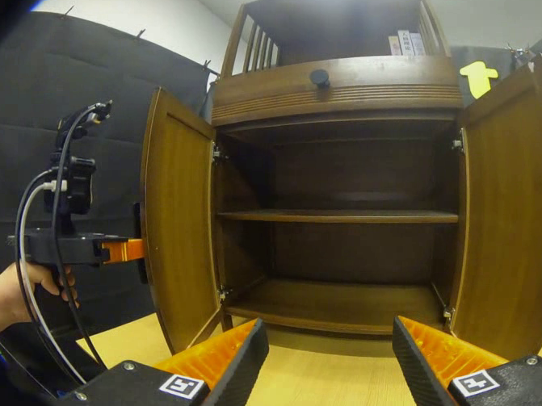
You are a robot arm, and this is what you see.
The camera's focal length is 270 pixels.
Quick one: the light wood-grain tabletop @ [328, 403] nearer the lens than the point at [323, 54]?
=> Yep.
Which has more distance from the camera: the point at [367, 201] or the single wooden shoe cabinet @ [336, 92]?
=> The point at [367, 201].
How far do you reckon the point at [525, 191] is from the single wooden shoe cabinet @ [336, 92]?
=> 0.379m.
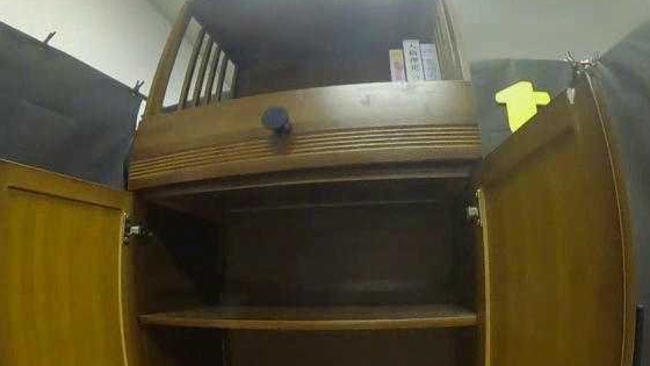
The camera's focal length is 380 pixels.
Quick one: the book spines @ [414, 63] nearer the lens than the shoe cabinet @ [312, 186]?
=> Nope.
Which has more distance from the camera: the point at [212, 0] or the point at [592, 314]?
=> The point at [212, 0].
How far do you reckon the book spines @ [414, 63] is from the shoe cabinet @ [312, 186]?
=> 0.471m.
